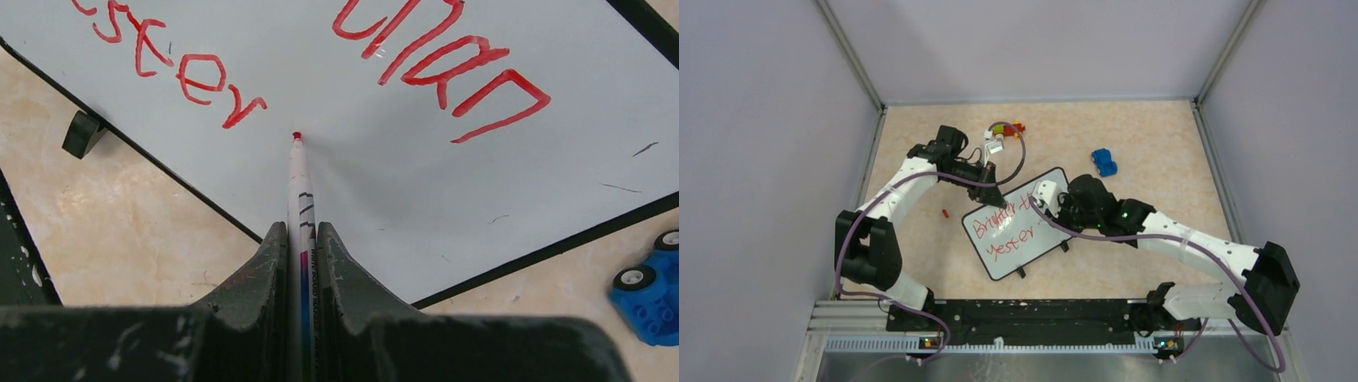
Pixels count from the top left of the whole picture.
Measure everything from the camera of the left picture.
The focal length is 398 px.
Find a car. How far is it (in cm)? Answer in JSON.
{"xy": [657, 288], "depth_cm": 29.5}
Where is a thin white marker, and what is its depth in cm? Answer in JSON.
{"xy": [299, 182], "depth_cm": 15.3}
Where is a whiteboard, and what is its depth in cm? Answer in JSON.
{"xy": [496, 191], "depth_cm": 16.2}
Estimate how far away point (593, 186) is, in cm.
14.5
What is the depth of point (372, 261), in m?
0.22
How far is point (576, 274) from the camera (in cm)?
31.7
